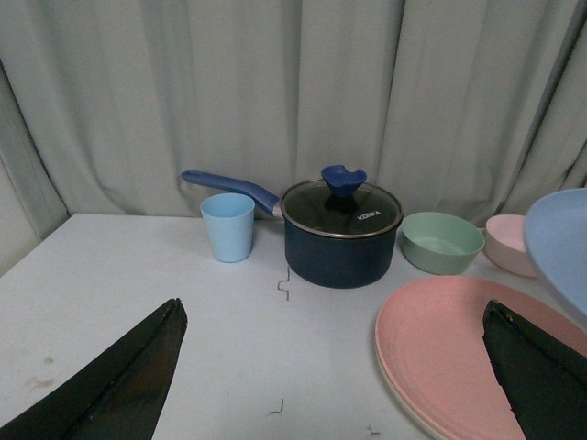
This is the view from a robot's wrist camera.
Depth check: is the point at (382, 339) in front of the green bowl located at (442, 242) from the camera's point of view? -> yes
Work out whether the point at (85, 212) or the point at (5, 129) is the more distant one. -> The farther one is the point at (85, 212).
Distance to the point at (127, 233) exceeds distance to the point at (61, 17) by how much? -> 141 mm, approximately.
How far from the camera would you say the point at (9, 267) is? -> It's about 534 mm away.
